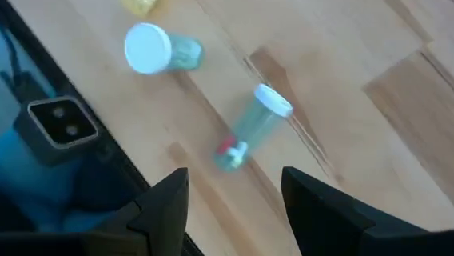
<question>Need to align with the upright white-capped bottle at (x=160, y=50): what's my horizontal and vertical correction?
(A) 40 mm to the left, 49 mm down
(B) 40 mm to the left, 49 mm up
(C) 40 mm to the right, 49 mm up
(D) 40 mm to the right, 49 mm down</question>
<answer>(B) 40 mm to the left, 49 mm up</answer>
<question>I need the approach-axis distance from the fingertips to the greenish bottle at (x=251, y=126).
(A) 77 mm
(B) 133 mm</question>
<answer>(A) 77 mm</answer>
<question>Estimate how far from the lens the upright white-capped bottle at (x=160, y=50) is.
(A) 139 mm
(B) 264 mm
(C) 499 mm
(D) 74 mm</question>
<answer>(A) 139 mm</answer>
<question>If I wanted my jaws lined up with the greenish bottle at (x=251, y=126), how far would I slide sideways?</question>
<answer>15 mm to the right.</answer>
